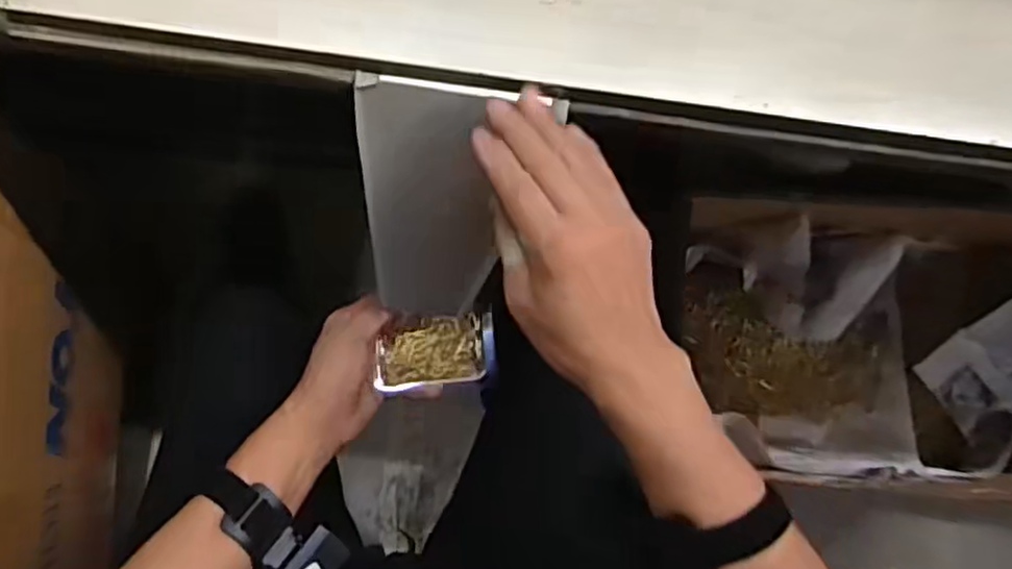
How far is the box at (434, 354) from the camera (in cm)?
53.4
